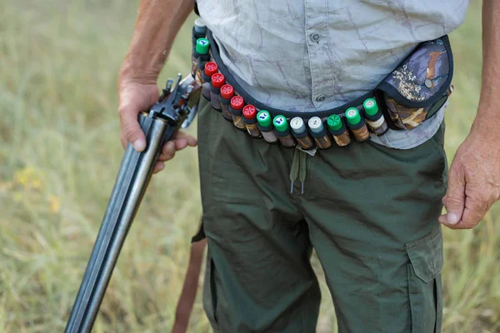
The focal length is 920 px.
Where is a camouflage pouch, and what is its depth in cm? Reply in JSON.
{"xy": [418, 85], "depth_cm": 140.6}
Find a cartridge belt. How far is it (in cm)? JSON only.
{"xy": [332, 118], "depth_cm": 143.4}
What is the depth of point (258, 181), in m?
1.543
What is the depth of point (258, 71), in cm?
144.8
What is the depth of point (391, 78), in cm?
140.7
